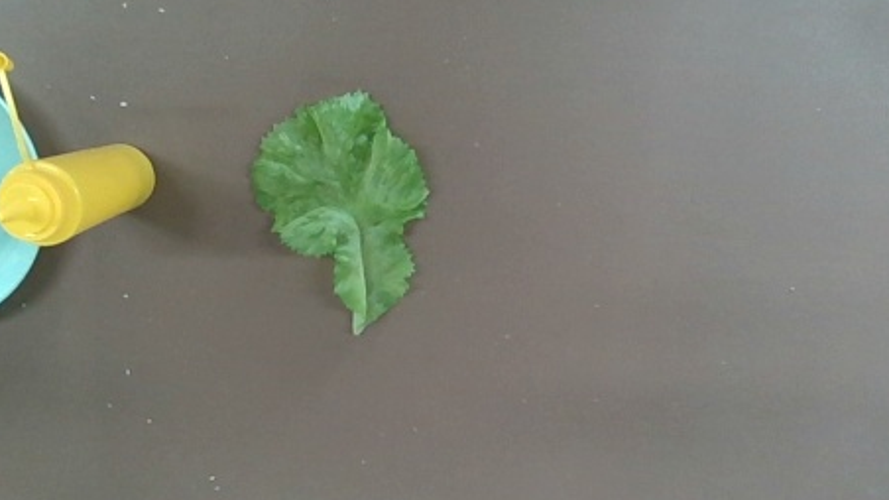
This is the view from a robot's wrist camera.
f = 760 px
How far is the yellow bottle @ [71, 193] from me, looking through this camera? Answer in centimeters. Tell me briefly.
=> The distance from the camera to the yellow bottle @ [71, 193] is 41.7 cm.
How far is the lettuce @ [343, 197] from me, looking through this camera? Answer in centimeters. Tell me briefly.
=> The distance from the camera to the lettuce @ [343, 197] is 54.3 cm.
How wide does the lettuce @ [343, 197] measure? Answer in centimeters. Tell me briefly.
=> Measured across, the lettuce @ [343, 197] comes to 14.4 cm.
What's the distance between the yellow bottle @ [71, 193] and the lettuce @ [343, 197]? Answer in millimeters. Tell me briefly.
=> The distance separating the yellow bottle @ [71, 193] and the lettuce @ [343, 197] is roughly 191 mm.
